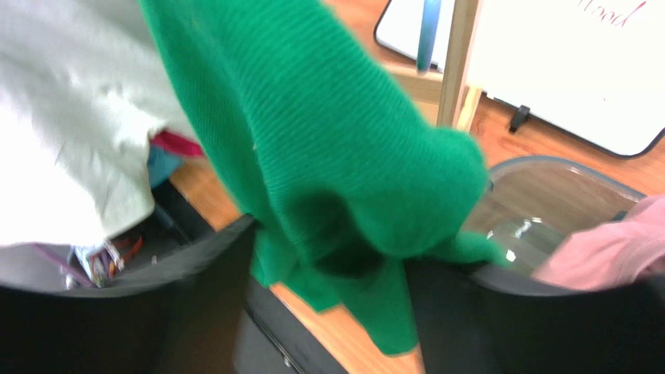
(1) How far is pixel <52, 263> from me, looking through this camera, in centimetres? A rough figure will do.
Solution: ~49 centimetres
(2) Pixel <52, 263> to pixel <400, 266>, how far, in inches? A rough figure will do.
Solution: ~22 inches
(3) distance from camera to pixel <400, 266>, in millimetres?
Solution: ~132 millimetres
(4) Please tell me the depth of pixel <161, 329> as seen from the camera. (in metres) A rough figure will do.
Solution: ~0.07 metres
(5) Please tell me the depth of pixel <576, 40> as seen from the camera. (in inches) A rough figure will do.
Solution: ~17 inches
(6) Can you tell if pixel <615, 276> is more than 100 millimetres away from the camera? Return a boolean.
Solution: true
